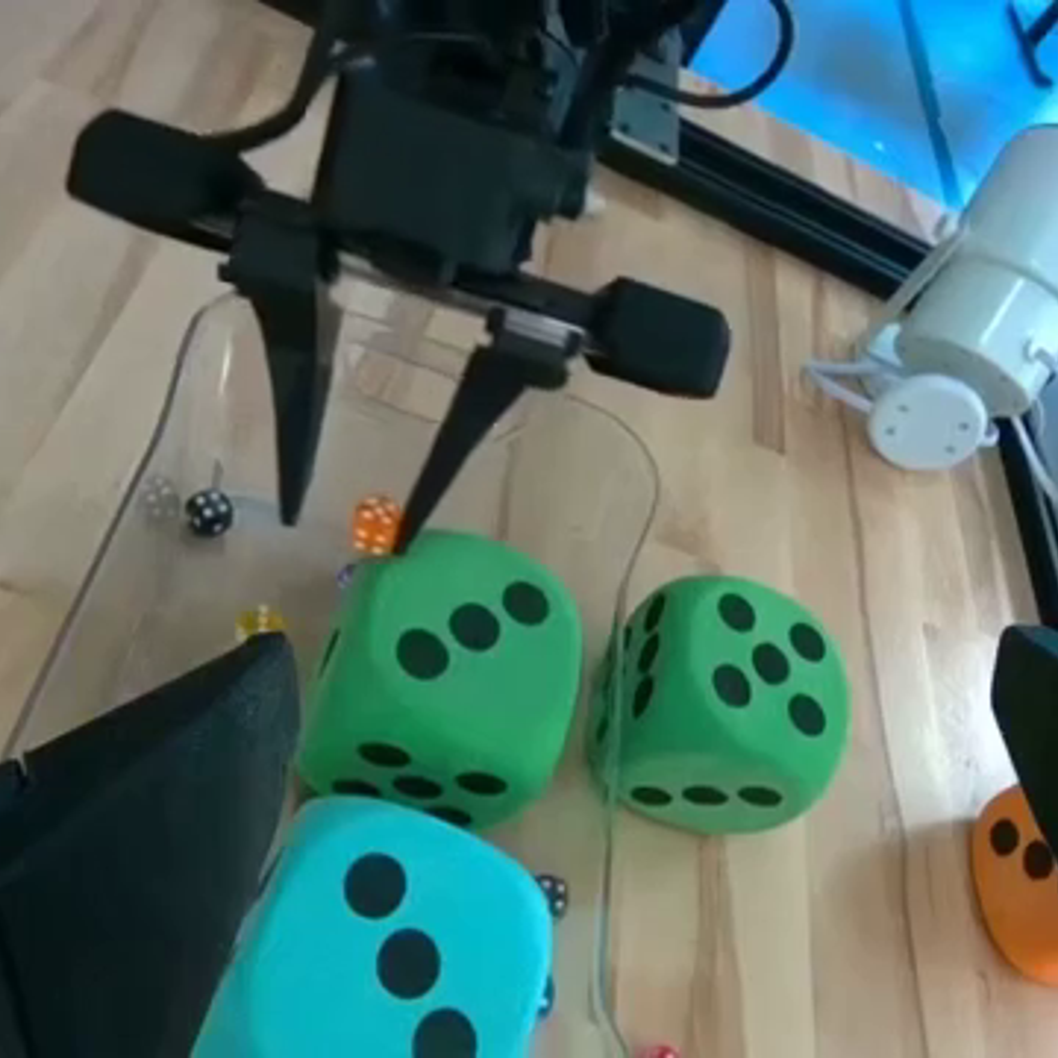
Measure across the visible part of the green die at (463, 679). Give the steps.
Real span ~ 7.9 cm
Edges: (328, 645), (570, 706)
Span in the image = sqrt((570 - 328)**2 + (706 - 645)**2) = 250 px
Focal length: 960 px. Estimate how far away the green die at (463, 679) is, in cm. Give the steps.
Depth = focal length * real span / span in the image = 960 * 7.9 / 250 = 30.3 cm
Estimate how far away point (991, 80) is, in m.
3.945
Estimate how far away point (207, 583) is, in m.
0.369
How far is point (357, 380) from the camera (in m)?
0.457
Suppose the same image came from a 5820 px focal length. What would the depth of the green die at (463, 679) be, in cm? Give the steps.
Depth = focal length * real span / span in the image = 5820 * 7.9 / 250 = 183.9 cm
